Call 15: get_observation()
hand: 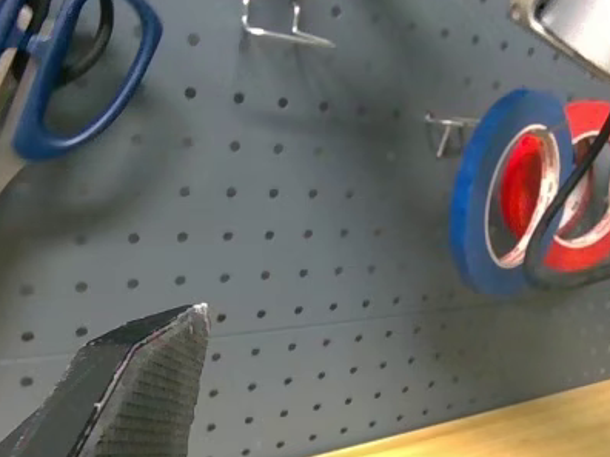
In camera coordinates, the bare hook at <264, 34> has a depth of 319mm.
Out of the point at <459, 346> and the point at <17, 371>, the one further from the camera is the point at <459, 346>.
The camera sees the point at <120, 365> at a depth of 76mm.
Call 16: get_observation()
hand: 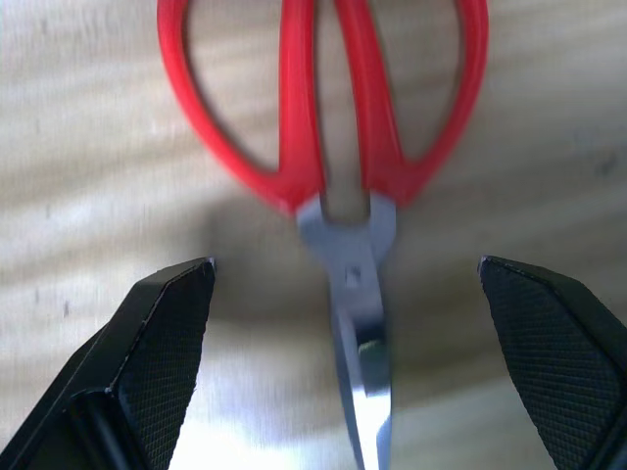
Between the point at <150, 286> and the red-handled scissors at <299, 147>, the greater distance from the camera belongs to the red-handled scissors at <299, 147>.
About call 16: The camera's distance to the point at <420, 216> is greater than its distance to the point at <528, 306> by 31mm.
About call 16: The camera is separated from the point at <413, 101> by 114mm.
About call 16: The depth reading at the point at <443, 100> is 115mm.
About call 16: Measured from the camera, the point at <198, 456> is 108mm away.
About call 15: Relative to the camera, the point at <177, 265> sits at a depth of 340mm.
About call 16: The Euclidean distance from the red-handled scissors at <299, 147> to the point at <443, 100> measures 47mm.
